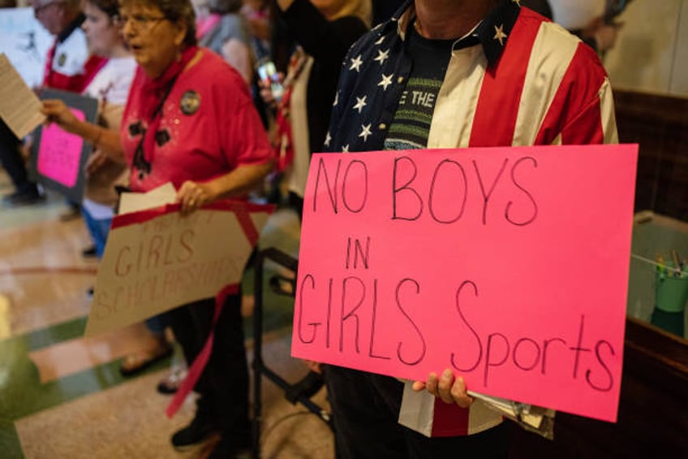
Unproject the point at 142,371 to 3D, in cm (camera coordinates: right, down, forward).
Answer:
(-89, 63, 241)

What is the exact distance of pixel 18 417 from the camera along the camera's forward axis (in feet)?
6.95

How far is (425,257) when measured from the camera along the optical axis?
81 cm

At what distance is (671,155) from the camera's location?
198 cm

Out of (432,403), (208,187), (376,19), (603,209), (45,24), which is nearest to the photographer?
(603,209)

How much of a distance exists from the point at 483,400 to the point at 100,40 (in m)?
1.98

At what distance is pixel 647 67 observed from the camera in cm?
213

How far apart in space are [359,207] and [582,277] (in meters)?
0.34

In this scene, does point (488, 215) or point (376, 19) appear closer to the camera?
point (488, 215)

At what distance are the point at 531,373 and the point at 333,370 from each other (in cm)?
49

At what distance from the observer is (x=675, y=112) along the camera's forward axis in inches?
77.2

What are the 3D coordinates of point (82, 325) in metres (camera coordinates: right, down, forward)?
(-1.33, 0.49, 2.78)

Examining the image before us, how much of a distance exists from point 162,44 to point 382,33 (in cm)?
79

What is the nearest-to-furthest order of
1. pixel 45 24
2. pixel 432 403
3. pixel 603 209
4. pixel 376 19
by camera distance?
pixel 603 209 < pixel 432 403 < pixel 376 19 < pixel 45 24

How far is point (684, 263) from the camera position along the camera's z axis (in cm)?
129

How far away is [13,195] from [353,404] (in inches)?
174

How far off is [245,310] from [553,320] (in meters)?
2.33

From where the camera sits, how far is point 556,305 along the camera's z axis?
0.72 m

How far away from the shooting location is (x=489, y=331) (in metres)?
0.76

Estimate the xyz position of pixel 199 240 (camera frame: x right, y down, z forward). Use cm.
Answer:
(-41, 3, 155)

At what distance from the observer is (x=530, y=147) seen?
0.72 meters

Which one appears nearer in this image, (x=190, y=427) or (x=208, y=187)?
(x=208, y=187)

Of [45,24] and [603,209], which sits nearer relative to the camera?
[603,209]
